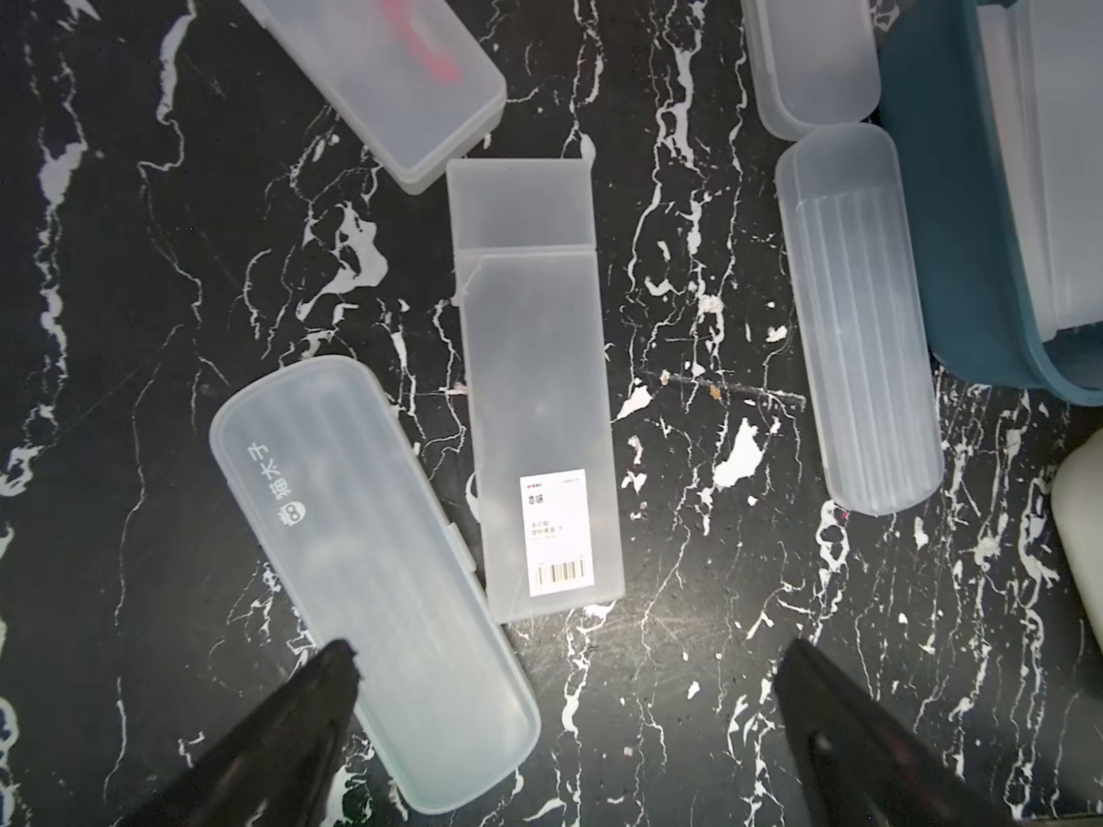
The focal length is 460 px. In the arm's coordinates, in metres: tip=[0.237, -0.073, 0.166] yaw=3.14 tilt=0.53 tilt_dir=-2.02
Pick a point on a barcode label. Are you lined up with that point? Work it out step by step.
Barcode label: at (556, 518)
Where the gripper would land: (503, 515)
Offset right in the picture ≈ 0.026 m
Offset up in the picture ≈ -0.003 m
Picture right, in the arm's axes = (cos(yaw), sin(yaw)) = (cos(3.14), sin(3.14)) = (-1.000, 0.002)
Picture up, in the arm's axes = (-sin(yaw), cos(yaw)) = (-0.002, -1.000)
Move = offset right * picture right + offset up * picture up = 0.026 * (-1.000, 0.002) + (-0.003) * (-0.002, -1.000) = (-0.026, 0.003) m
New position = tip + move = (0.237, -0.073) + (-0.026, 0.003) = (0.211, -0.070) m
Length of the move = sqrt((-0.026)^2 + 0.003^2) = 0.026 m
Lined up (within 0.02 m)? 0.026 >= 0.02, so no
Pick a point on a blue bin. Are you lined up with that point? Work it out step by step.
Blue bin: at (952, 242)
Where the gripper would land: (503, 515)
Offset right in the picture ≈ 0.250 m
Offset up in the picture ≈ 0.135 m
Picture right, in the arm's axes = (cos(yaw), sin(yaw)) = (cos(3.14), sin(3.14)) = (-1.000, 0.002)
Picture up, in the arm's axes = (-sin(yaw), cos(yaw)) = (-0.002, -1.000)
Move = offset right * picture right + offset up * picture up = 0.250 * (-1.000, 0.002) + 0.135 * (-0.002, -1.000) = (-0.250, -0.135) m
New position = tip + move = (0.237, -0.073) + (-0.250, -0.135) = (-0.013, -0.208) m
Length of the move = sqrt((-0.250)^2 + (-0.135)^2) = 0.284 m
Lined up (within 0.02 m)? 0.284 >= 0.02, so no
